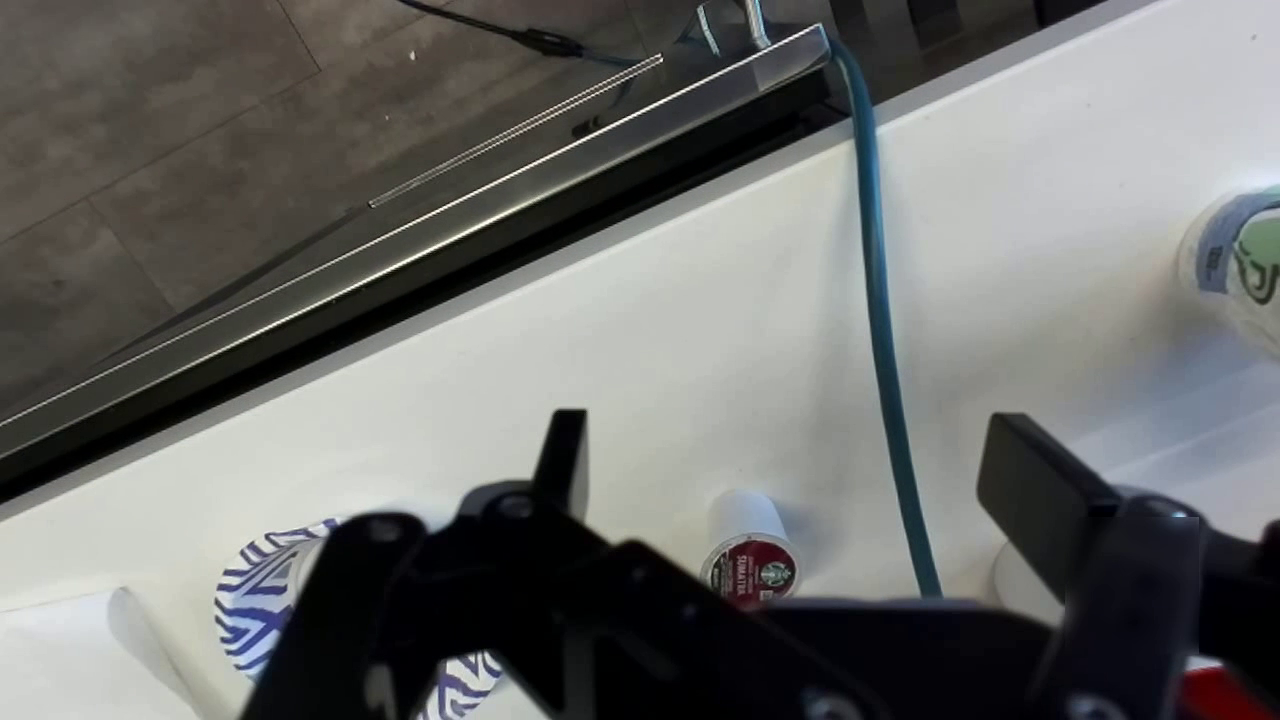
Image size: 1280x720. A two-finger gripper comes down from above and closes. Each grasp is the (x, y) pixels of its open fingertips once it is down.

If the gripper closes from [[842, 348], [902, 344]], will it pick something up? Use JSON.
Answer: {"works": true}

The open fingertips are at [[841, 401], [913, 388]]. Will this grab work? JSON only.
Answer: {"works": true}

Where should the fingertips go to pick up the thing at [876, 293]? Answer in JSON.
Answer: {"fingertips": [[842, 392], [910, 379]]}

